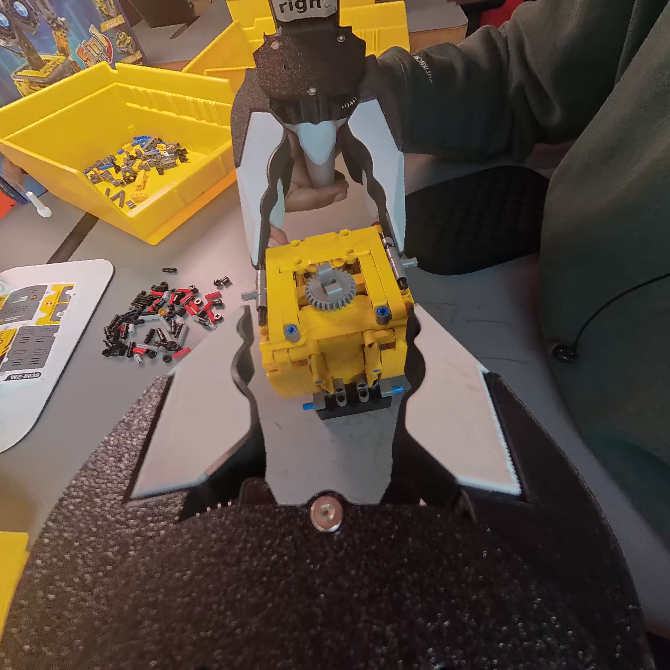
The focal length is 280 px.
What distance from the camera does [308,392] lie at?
16.5 centimetres

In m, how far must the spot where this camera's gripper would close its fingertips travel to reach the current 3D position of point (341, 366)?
0.034

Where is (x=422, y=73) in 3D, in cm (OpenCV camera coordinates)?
(8.4, -25.3, 27.2)

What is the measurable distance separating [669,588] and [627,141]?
0.873ft

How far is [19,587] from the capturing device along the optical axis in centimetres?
16.7

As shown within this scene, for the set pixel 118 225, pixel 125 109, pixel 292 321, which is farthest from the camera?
pixel 125 109

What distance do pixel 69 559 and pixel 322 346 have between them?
0.108 m

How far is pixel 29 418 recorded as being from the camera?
248 mm

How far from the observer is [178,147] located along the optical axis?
471 mm

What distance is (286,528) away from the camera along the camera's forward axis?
5.0 centimetres

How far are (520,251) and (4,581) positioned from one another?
17.81 inches

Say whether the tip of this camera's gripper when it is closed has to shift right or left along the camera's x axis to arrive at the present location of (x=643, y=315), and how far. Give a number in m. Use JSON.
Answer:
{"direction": "right", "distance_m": 0.176}

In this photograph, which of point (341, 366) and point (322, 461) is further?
point (322, 461)

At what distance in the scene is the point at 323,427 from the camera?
0.221m

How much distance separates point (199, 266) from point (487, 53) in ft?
1.225

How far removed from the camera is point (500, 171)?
32.4cm

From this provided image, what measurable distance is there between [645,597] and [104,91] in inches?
31.75

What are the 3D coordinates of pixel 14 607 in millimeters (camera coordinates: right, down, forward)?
(-186, 158, 163)

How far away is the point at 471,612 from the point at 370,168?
0.203 meters

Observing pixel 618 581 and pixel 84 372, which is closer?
pixel 618 581

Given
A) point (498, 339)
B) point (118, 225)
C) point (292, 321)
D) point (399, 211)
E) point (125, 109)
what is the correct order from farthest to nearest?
point (125, 109) → point (118, 225) → point (498, 339) → point (399, 211) → point (292, 321)

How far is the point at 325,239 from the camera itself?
176 mm

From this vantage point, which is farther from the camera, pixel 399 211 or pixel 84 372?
pixel 84 372

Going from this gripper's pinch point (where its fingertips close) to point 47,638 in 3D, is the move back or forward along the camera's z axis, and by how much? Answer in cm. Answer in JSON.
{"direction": "back", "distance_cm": 11.1}

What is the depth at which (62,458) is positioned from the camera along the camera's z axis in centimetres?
23.0

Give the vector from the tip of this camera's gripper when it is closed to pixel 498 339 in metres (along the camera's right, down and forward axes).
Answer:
(0.141, 0.018, 0.090)

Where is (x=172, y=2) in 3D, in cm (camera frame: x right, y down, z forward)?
(-42.1, -86.0, 72.7)
